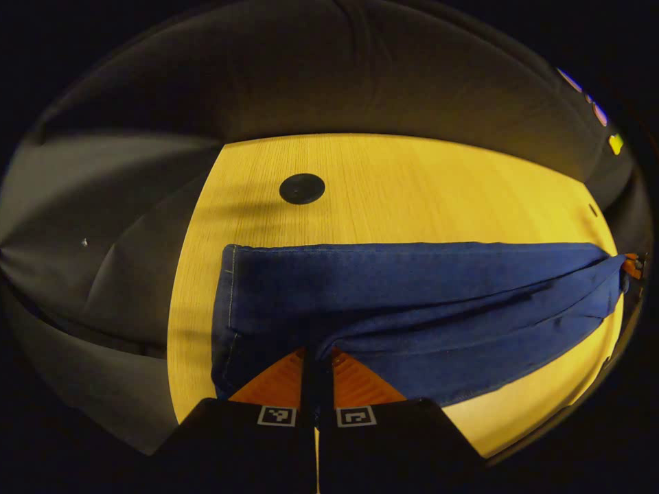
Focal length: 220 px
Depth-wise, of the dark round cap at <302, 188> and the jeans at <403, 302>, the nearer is the jeans.
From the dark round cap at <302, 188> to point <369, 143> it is 12.7 cm.
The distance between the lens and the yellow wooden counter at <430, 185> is 24.2 cm.
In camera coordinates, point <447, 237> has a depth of 21.4 cm.
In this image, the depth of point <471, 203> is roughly 23.4 cm.
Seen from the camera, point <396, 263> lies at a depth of 19.3 cm.
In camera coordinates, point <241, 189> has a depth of 24.1 cm.
